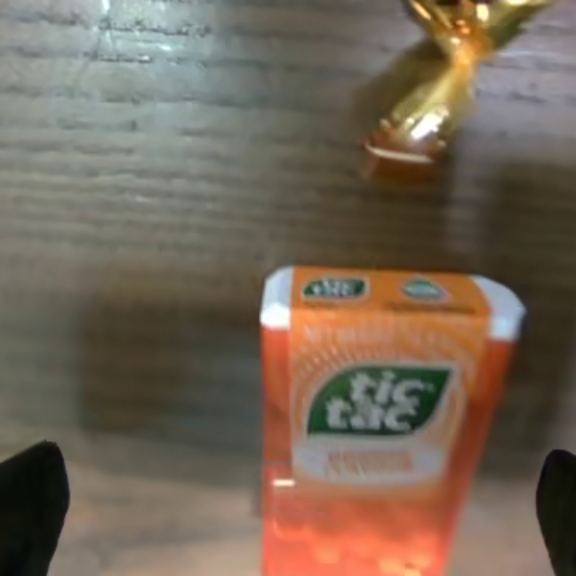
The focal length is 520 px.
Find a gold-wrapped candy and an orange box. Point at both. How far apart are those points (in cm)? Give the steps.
Gold-wrapped candy: at (471, 26), depth ≈ 7.1 cm
Orange box: at (389, 343), depth ≈ 7.8 cm
Gap in the image plane ≈ 4.5 cm
Depth gap = 7.8 − 7.1 = 0.7 cm
Total distance = √(gap in the image plane² + depth gap²) = √(4.5² + 0.7²) = 4.6 cm
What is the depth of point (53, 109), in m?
0.077
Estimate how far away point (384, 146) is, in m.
0.079
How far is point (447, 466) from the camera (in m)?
0.088
